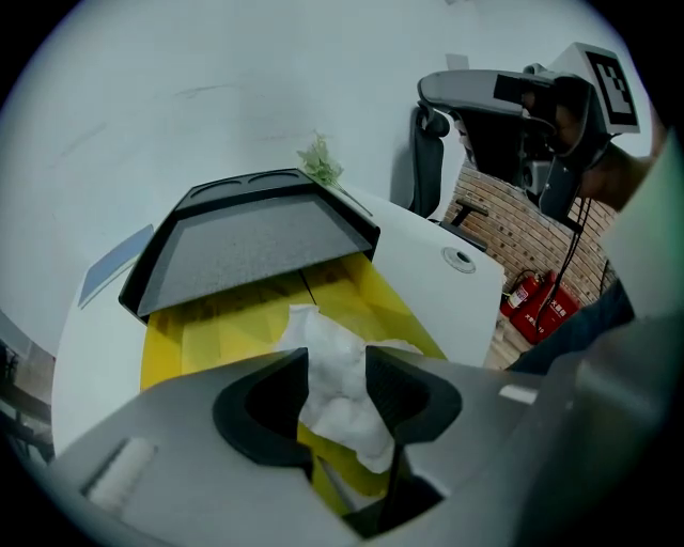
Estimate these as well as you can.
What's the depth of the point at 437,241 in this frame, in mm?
Its depth is about 256 millimeters.

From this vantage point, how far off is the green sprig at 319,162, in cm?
Somewhere near 40.6 centimeters.

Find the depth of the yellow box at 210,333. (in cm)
Depth: 11.4 centimeters.

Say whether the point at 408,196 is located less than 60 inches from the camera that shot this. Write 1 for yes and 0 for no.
1

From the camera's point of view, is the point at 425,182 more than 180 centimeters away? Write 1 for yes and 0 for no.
0

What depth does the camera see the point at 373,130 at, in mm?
It's 537 millimeters away.

